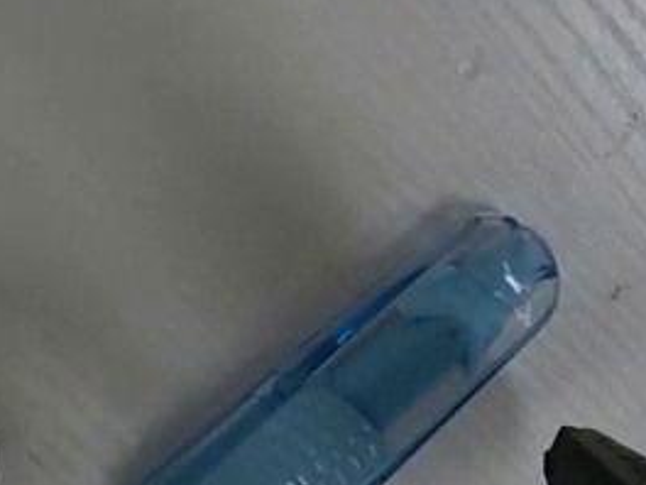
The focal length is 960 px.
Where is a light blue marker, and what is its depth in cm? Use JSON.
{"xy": [336, 427], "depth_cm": 14.4}
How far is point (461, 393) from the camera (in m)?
0.145
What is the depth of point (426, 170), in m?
0.143
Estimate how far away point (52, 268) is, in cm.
14.5
